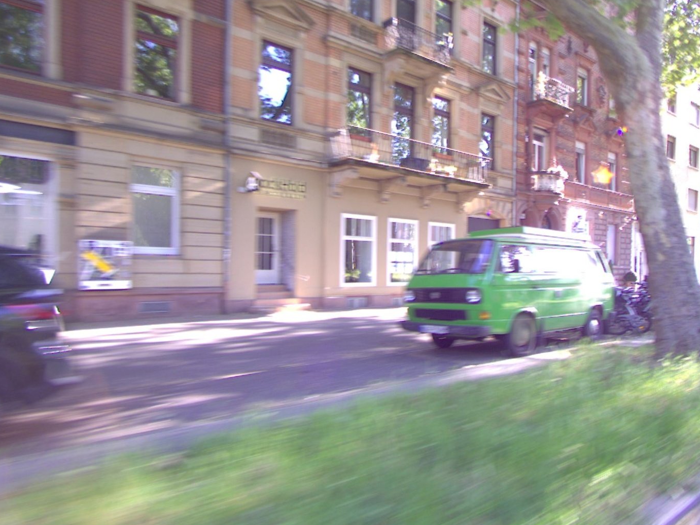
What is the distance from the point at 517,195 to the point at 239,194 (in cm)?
1224

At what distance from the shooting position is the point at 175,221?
42.3 feet

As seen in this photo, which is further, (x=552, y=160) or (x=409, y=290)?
(x=552, y=160)

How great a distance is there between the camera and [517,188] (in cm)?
2089

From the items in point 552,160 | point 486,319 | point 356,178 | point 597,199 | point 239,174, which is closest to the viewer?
point 486,319

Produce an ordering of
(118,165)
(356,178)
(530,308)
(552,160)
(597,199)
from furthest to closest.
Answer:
(597,199) > (552,160) > (356,178) > (118,165) > (530,308)

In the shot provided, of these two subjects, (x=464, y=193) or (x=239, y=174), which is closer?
(x=239, y=174)

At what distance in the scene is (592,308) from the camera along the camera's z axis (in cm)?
923

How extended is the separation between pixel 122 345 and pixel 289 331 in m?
3.11

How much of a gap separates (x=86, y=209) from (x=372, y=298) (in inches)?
329

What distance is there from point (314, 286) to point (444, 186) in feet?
18.1

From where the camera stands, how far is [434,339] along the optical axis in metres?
8.95

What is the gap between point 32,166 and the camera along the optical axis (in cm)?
1121

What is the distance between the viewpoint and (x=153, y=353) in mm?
8002

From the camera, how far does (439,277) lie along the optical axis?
25.7ft

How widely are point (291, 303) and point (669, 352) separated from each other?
9.71 m

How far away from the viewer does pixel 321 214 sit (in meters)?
15.3

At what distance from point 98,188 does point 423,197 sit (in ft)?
32.9

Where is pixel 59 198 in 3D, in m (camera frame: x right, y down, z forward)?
(-6.13, -1.31, 11.33)

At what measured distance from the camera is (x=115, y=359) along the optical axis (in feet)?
24.6

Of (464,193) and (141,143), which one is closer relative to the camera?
(141,143)

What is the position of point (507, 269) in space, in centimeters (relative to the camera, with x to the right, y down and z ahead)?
(238, 10, 753)

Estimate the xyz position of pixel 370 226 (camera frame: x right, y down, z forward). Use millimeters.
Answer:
(675, -1133, 16678)
